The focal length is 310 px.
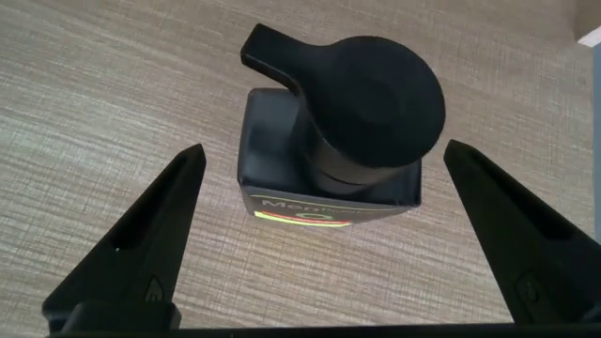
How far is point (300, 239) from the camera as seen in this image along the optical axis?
0.622ft

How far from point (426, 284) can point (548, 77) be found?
0.650ft

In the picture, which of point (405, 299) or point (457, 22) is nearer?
point (405, 299)

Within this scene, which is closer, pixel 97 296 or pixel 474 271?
pixel 97 296

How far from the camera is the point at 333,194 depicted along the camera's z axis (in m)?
0.093

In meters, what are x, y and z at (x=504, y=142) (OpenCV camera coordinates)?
(0.152, -0.019, 0.228)

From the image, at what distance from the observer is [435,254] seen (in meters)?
0.199

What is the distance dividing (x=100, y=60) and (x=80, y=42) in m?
0.019

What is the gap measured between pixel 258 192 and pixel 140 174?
12.2 cm

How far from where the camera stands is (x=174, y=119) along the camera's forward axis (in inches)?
7.74

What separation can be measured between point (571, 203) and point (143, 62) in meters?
0.316

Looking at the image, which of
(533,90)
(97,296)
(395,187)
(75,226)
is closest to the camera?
(97,296)

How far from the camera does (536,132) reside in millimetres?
233

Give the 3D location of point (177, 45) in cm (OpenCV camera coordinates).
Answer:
(-8.4, -8.3, 20.9)

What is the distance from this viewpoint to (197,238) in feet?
0.595

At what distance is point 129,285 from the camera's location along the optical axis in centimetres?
6.6

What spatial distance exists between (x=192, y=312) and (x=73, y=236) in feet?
0.261

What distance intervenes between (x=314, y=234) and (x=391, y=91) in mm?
137

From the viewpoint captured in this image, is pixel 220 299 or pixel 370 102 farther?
pixel 220 299

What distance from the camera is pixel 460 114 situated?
22.8 cm

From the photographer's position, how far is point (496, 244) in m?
0.092

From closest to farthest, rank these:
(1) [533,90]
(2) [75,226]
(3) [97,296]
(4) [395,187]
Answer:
(3) [97,296] < (4) [395,187] < (2) [75,226] < (1) [533,90]

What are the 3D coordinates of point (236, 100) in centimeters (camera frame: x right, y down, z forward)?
(-4.3, -4.5, 20.5)
